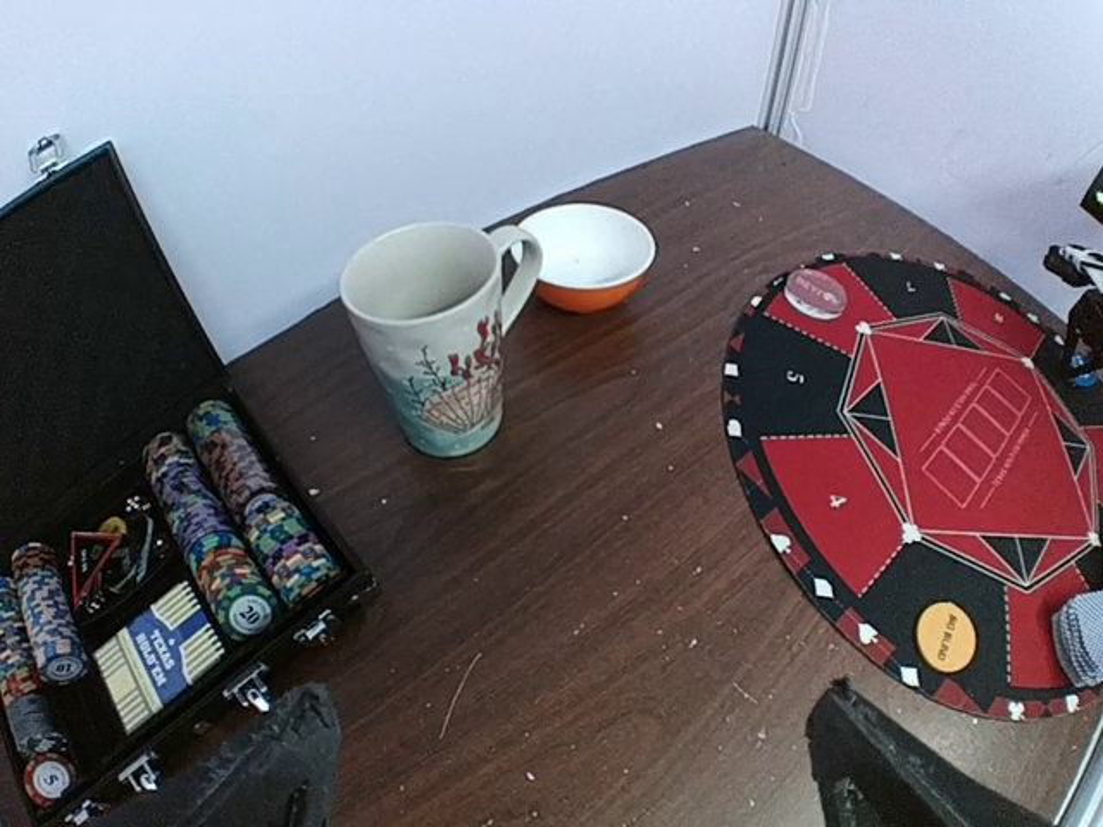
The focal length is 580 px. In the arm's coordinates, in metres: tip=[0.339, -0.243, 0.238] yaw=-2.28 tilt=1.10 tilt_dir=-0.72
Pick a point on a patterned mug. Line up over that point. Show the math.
Patterned mug: pixel (426, 354)
Spot straight below the gripper: (573, 790)
Error right in the picture ≈ -0.079 m
Error up in the picture ≈ 0.202 m
Picture right, in the arm's axes = (cos(yaw), sin(yaw)) = (cos(-2.28), sin(-2.28)) = (-0.651, -0.759)
Picture up, in the arm's axes = (-sin(yaw), cos(yaw)) = (0.759, -0.651)
Move = error right × picture right + error up × picture up = -0.079 × (-0.651, -0.759) + 0.202 × (0.759, -0.651) = (0.205, -0.072) m
New position = tip + move = (0.339, -0.243) + (0.205, -0.072) = (0.544, -0.315) m
Length of the move = √(0.205² + (-0.072)²) = 0.217 m
Lined up already (within 0.02 m)? 0.217 ≥ 0.02, so no
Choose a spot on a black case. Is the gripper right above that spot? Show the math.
Black case: pixel (109, 357)
Spot straight below the gripper: (573, 790)
Error right in the picture ≈ -0.332 m
Error up in the picture ≈ 0.224 m
Picture right, in the arm's axes = (cos(yaw), sin(yaw)) = (cos(-2.28), sin(-2.28)) = (-0.651, -0.759)
Picture up, in the arm's axes = (-sin(yaw), cos(yaw)) = (0.759, -0.651)
Move = error right × picture right + error up × picture up = -0.332 × (-0.651, -0.759) + 0.224 × (0.759, -0.651) = (0.386, 0.106) m
New position = tip + move = (0.339, -0.243) + (0.386, 0.106) = (0.725, -0.137) m
Length of the move = √(0.386² + 0.106²) = 0.400 m
Lined up (within 0.02 m)? 0.400 ≥ 0.02, so no
